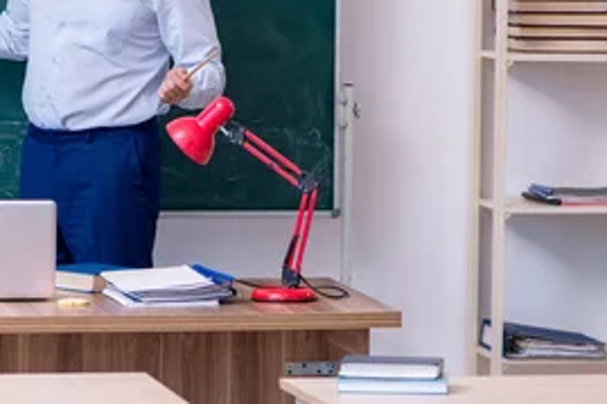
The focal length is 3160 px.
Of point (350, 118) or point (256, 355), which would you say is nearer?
point (256, 355)

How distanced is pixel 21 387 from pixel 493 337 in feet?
13.4

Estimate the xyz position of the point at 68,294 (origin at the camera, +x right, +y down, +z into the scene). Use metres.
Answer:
(-0.56, 0.22, 7.55)

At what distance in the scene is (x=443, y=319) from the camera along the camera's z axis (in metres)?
10.2

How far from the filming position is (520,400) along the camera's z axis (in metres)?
5.66

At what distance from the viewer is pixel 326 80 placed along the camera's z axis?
969cm

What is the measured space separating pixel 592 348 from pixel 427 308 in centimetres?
70

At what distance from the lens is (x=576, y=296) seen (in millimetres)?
10280

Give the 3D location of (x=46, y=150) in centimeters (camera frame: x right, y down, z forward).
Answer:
(-74, -15, 907)

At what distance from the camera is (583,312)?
1029cm

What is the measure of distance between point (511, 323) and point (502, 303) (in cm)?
42

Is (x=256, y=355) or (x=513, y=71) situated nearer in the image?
(x=256, y=355)

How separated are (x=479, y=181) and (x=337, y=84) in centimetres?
62

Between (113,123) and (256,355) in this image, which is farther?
(113,123)

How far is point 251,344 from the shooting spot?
289 inches

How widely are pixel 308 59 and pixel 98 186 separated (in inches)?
41.1

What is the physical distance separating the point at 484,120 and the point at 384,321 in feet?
9.35

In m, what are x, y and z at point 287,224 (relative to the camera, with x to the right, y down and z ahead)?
(-0.05, 0.07, 9.95)

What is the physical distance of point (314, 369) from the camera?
7304mm

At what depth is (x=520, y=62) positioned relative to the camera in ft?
32.5

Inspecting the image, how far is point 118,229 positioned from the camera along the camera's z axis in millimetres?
8979
